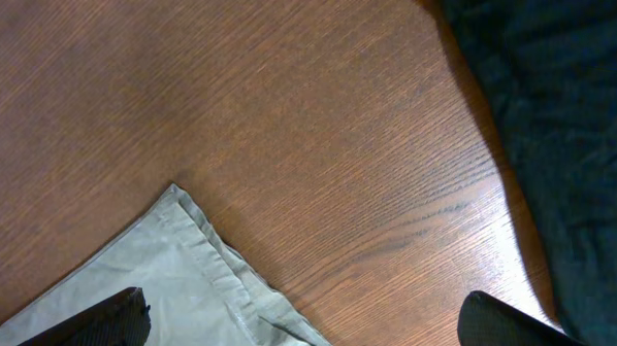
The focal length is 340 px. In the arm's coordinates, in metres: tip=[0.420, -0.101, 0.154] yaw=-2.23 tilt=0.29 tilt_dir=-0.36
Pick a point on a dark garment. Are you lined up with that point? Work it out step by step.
Dark garment: pixel (550, 49)
Spot straight below the gripper: (323, 196)
Error right in the image: about 0.137 m
Error up in the image: about 0.099 m
Image right, in the arm's axes = (cos(yaw), sin(yaw)) = (cos(-2.23), sin(-2.23)) = (-0.612, -0.790)
Image up, in the arm's axes = (-sin(yaw), cos(yaw)) = (0.790, -0.612)
Move = error right * image right + error up * image up = 0.137 * (-0.612, -0.790) + 0.099 * (0.790, -0.612) = (-0.006, -0.169) m
Goal = tip + move = (0.420, -0.101) + (-0.006, -0.169) = (0.414, -0.270) m
Distance to move = sqrt((-0.006)^2 + (-0.169)^2) = 0.169 m
Lined up (within 0.02 m)? 0.169 >= 0.02, so no
